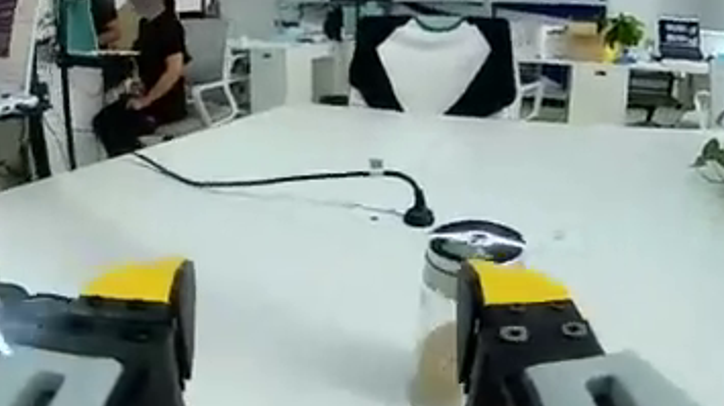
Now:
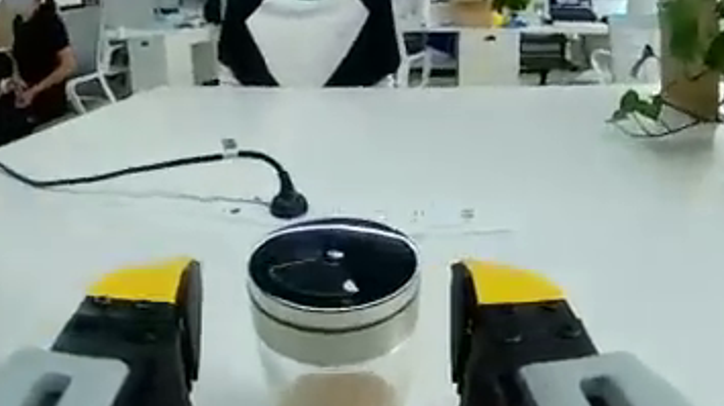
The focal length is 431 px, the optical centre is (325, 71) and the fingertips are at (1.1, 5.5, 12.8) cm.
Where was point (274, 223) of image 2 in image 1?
[411, 230]
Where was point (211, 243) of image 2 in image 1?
[359, 243]
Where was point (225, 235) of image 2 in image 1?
[369, 238]
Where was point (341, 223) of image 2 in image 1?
[485, 225]
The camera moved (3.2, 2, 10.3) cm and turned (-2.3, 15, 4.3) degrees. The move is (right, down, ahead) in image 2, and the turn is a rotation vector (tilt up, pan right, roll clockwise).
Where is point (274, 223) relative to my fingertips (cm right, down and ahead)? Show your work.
In image 1: (411, 230)
Lens distortion: too large to triangulate
Estimated depth: about 37.6 cm
Right of the camera: about -4.7 cm
Down from the camera: about 13.9 cm
From the fingertips = (right, down, depth) - fingertips = (-4.7, 13.9, 37.6) - (1.1, 5.5, 12.8) = (-5.8, 8.4, 24.8) cm
Between the fingers? no
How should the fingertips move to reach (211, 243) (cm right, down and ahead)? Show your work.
In image 1: (359, 243)
Lens distortion: too large to triangulate
Estimated depth: about 34.0 cm
Right of the camera: about -9.8 cm
Down from the camera: about 14.8 cm
From the fingertips = (right, down, depth) - fingertips = (-9.8, 14.8, 34.0) - (1.1, 5.5, 12.8) = (-10.9, 9.3, 21.2) cm
Between the fingers? no
